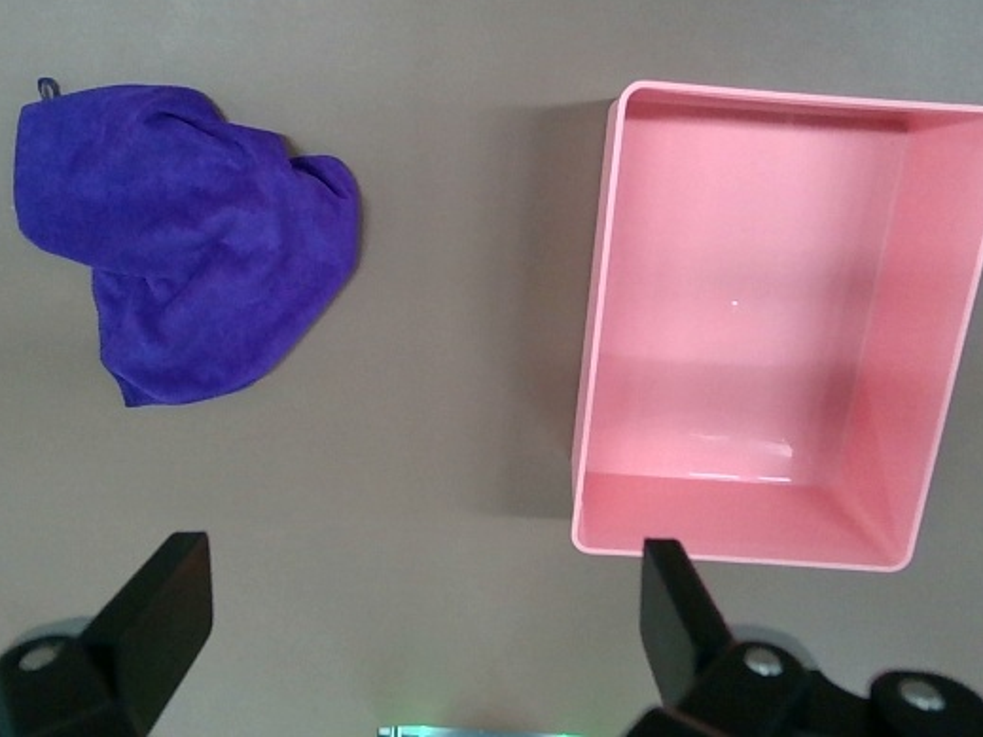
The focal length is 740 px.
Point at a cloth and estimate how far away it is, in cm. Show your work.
Pixel: (218, 239)
Edges: (36, 245), (357, 245)
Size in the image = 357 − 36 = 321 px
True size ≈ 24.6 cm
Depth = focal length × true size / size in the image = 740 × 24.6 / 321 = 56.7 cm
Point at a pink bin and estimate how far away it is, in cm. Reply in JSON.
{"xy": [790, 243], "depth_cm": 55.9}
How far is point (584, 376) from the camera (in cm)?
55.9
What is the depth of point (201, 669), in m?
0.668
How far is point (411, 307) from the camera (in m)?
0.579
